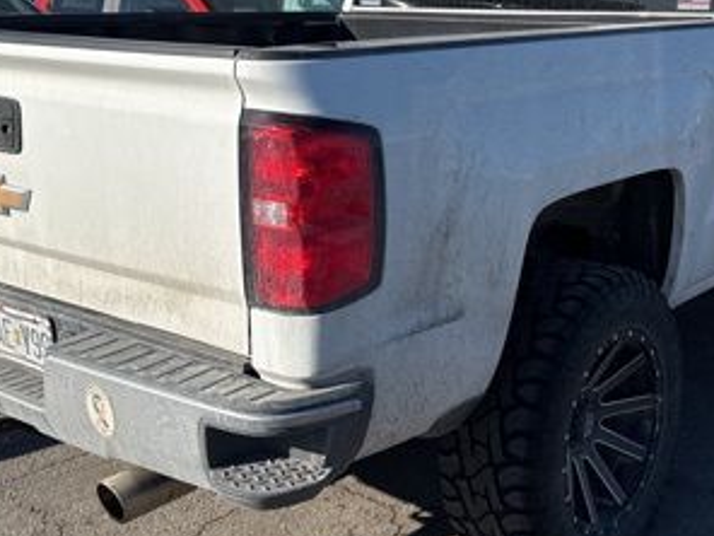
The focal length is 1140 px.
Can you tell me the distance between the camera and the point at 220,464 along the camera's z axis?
2.42 metres

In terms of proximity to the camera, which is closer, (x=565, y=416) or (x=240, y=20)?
(x=565, y=416)

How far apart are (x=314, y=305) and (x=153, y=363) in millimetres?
443

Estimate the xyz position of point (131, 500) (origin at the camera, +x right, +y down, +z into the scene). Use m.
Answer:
(-0.51, 0.53, 2.65)

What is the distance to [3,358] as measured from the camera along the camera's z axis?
10.1ft

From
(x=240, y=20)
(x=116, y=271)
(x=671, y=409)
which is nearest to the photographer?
(x=116, y=271)

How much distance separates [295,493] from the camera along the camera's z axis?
2.40 meters

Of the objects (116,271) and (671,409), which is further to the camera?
(671,409)

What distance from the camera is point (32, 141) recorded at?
9.20 ft

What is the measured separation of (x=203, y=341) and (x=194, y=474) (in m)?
0.31

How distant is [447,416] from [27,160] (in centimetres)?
120

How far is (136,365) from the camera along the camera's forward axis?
2.55 m

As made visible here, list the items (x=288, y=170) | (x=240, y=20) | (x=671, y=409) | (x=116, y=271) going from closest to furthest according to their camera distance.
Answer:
1. (x=288, y=170)
2. (x=116, y=271)
3. (x=671, y=409)
4. (x=240, y=20)

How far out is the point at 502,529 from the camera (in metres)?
2.97

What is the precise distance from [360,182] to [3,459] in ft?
7.84

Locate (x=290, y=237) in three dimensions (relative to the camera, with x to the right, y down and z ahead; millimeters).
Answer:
(-134, -62, 2326)

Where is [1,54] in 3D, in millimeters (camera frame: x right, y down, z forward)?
(-874, -527, 2830)

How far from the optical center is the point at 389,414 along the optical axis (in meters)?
2.56

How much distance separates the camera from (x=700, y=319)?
5731 mm

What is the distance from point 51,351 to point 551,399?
4.01 ft

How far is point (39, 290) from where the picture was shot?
116 inches

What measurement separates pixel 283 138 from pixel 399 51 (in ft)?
1.18
